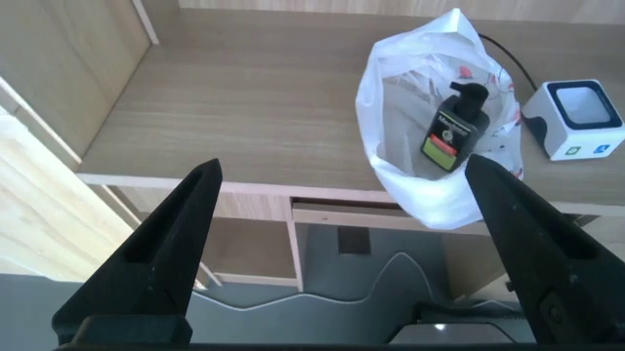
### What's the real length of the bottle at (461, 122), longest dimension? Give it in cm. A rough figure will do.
Approximately 13 cm

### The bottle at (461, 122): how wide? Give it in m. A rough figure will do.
Approximately 0.06 m

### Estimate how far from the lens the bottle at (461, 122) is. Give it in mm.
Approximately 415 mm

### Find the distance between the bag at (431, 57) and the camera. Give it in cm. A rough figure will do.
Approximately 56 cm

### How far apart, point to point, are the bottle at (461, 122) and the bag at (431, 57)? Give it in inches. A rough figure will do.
Approximately 8 in

